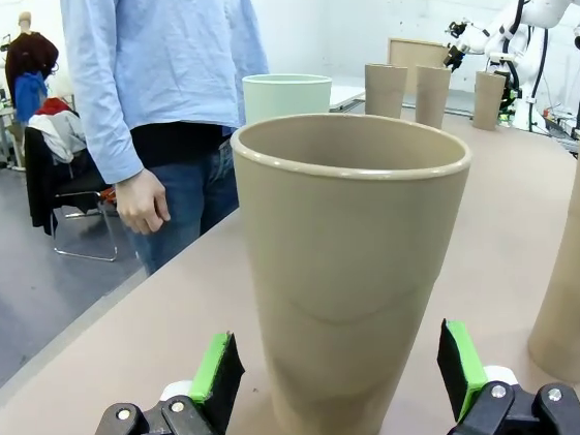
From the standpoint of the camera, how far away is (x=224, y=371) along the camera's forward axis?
11.1 centimetres

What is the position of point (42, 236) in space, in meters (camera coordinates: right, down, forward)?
(-1.690, 0.118, 2.179)

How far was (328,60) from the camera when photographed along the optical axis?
3596 millimetres

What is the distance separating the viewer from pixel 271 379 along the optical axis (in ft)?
0.550

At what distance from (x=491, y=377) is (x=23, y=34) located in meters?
3.902

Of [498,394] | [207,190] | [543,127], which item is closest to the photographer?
[498,394]

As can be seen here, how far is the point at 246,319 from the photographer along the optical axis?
0.275 meters

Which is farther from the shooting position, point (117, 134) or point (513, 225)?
point (117, 134)

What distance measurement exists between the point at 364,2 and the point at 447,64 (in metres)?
1.665

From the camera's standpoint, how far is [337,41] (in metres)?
3.482

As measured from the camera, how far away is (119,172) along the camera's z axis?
0.589 meters

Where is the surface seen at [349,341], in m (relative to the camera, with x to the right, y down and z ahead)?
(0.021, 0.044, 0.126)

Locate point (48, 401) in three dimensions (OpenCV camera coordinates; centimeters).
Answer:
(-16.0, 11.9, 18.8)

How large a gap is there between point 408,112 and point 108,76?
87.4cm

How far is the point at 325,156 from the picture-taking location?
6.79 inches

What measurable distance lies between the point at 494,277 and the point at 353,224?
0.283m

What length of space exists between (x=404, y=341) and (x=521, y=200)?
0.466m

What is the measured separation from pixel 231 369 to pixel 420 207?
8.0cm

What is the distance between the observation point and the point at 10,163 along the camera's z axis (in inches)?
144.83

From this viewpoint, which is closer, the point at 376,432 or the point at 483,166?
the point at 376,432

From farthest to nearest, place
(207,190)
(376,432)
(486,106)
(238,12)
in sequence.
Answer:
1. (486,106)
2. (207,190)
3. (238,12)
4. (376,432)

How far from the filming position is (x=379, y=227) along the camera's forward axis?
102mm

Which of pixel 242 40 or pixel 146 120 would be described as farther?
pixel 242 40
